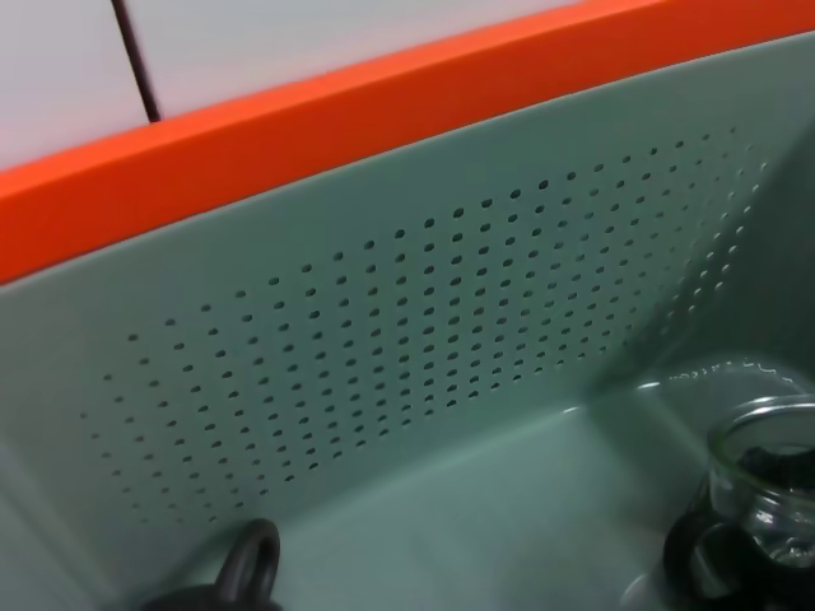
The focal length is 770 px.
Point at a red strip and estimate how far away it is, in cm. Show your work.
Position in the image: (395, 113)
Edges: (381, 58), (407, 143)
Size in the image = √((407 − 381)² + (143 − 58)²) = 89 px
Physical size ≈ 2.3 cm
Distance = focal length × physical size ÷ size in the image = 770 × 2.3 ÷ 89 = 19.9 cm
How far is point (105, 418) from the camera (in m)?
0.234
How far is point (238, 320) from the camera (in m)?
0.231
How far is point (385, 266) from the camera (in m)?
0.241
